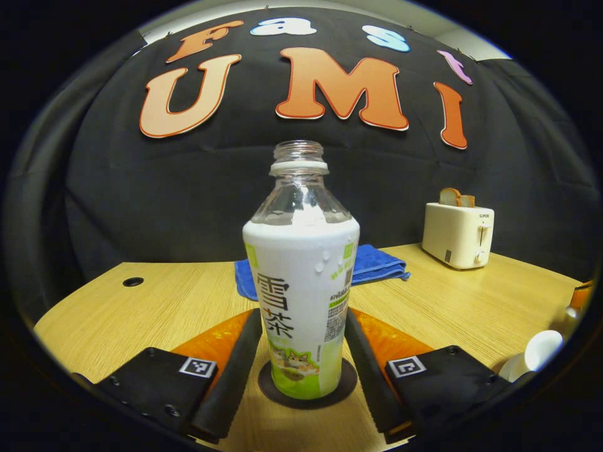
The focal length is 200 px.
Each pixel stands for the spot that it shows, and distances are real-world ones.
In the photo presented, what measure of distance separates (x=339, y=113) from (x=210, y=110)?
18.1 cm

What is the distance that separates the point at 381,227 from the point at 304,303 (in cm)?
26.4

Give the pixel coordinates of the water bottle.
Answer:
(301, 277)

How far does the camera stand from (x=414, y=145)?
0.849ft

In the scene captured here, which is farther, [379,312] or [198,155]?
[198,155]

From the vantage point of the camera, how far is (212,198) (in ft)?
0.81

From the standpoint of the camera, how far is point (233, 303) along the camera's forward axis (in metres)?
0.16

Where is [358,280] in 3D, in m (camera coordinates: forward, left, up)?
(0.191, -0.058, -0.063)

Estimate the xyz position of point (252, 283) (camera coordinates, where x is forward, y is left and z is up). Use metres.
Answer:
(0.188, 0.048, -0.065)

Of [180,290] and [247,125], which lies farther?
[247,125]

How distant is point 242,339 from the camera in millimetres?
85

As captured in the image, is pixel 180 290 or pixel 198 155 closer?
pixel 180 290

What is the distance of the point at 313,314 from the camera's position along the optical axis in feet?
0.20

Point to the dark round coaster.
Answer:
(308, 403)

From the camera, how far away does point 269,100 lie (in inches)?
8.80

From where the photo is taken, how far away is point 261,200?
0.26 m

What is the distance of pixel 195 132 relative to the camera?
22.2cm

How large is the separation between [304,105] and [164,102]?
22.3 centimetres

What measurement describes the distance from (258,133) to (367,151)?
0.15 metres
